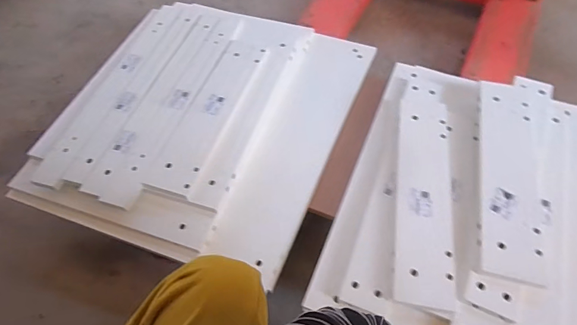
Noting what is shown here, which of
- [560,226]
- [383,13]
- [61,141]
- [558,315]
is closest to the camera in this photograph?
[558,315]

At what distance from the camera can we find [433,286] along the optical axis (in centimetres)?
61.3

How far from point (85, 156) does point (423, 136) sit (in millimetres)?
708

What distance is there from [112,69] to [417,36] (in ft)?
3.151

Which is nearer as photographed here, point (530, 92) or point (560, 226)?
point (560, 226)

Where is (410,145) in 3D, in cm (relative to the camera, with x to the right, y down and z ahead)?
(25.5, -3.6, 77.1)

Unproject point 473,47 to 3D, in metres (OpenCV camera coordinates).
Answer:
(0.550, -0.342, 1.091)

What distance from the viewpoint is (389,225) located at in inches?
26.56

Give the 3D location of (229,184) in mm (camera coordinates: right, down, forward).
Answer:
(-119, 45, 745)

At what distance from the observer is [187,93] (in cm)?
85.2

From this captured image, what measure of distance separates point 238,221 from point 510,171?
53.3 cm

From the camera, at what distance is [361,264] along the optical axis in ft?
2.131

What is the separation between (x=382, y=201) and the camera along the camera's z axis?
70.9 centimetres

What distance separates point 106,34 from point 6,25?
0.338 metres

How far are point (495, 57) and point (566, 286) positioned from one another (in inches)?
27.05

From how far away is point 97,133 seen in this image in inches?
30.92

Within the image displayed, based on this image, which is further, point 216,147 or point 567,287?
point 216,147

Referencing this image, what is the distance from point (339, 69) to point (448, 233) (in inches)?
19.77

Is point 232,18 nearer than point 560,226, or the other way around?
point 560,226

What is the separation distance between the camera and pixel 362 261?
0.652m

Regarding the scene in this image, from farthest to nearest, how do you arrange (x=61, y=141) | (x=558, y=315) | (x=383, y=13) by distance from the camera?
(x=383, y=13) > (x=61, y=141) > (x=558, y=315)

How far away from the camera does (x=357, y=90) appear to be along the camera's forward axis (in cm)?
94.7

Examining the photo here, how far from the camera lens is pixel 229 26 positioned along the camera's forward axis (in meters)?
0.973
